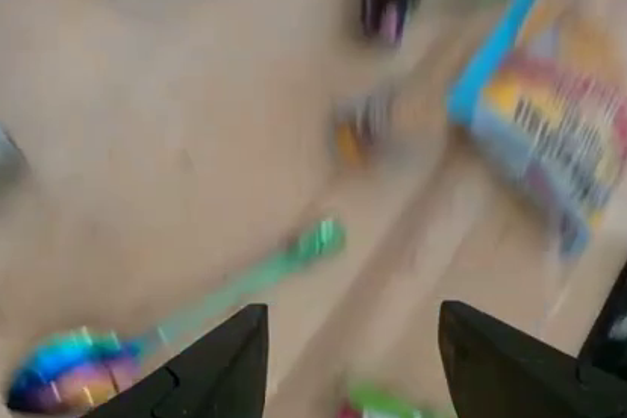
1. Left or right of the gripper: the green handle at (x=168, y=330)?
Left.
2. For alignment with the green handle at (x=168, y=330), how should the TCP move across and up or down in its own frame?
Left by 7.5 centimeters and down by 6.7 centimeters.
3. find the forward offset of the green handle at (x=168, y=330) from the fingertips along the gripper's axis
10.4 centimeters.
